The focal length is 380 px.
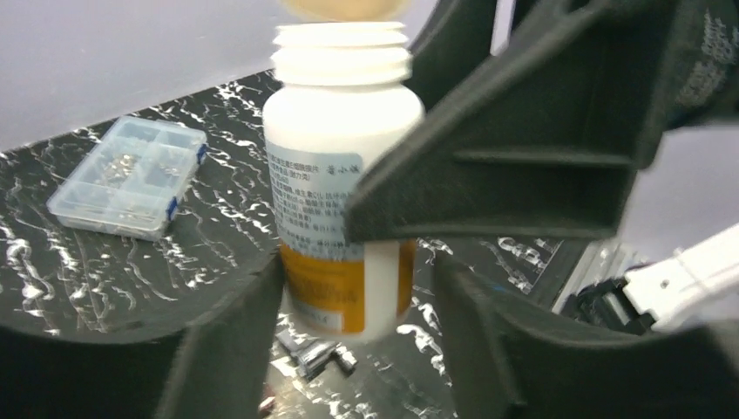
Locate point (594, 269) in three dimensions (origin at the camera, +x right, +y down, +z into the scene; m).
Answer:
(0.411, 0.099, 0.661)

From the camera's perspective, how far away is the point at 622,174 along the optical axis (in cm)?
10.4

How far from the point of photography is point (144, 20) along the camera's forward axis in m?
0.597

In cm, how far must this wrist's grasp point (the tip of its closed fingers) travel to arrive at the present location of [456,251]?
49.5

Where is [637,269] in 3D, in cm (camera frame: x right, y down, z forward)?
(31.4, 6.4, 42.6)

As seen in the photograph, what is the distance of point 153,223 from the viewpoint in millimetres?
486

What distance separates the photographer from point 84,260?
1.546 feet

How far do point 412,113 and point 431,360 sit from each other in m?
0.444

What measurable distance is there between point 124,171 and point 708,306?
72.9 centimetres

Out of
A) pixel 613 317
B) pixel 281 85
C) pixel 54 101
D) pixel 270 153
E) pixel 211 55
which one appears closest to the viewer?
pixel 270 153

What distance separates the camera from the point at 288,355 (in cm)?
45.2

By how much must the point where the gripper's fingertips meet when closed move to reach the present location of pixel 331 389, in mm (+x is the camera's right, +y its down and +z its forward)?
(-34, 187, 287)

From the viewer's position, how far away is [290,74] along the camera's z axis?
10.1 centimetres

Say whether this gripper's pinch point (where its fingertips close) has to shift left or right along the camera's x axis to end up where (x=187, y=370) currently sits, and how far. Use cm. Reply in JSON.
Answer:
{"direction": "left", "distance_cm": 3.0}

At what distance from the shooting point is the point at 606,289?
17.20 inches

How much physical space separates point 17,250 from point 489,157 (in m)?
0.588

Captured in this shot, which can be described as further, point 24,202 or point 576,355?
point 24,202

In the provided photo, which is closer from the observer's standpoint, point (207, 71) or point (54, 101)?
point (54, 101)

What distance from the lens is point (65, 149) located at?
0.581 meters

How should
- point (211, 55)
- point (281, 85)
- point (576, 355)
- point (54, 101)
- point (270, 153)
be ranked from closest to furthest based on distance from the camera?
1. point (576, 355)
2. point (270, 153)
3. point (54, 101)
4. point (211, 55)
5. point (281, 85)

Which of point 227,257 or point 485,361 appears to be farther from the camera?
point 227,257

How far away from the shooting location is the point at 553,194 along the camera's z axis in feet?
0.379

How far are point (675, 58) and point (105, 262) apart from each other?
0.568 meters

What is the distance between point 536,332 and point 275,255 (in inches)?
3.65

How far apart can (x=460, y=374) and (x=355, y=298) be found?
3.8cm

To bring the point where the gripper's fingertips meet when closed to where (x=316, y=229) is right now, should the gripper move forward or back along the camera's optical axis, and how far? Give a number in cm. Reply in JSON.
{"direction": "back", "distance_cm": 3.8}

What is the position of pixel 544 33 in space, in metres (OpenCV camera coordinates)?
(0.045, -0.044, 0.092)
